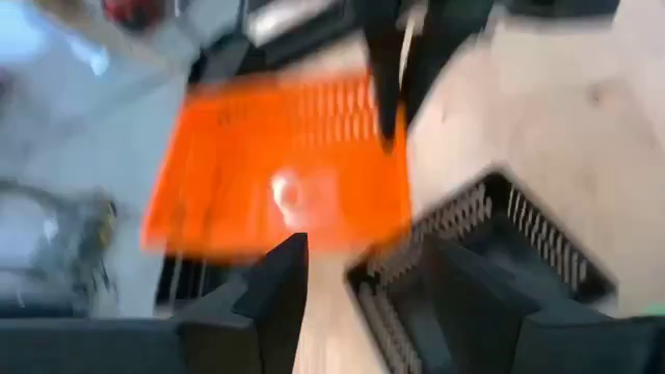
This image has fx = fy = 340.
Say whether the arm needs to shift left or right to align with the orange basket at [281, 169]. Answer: left
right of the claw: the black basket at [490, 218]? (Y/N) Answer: Y
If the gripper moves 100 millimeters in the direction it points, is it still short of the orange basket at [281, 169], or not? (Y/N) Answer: Y
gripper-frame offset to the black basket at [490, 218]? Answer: 126 millimeters right, 69 millimeters down, 173 millimeters forward
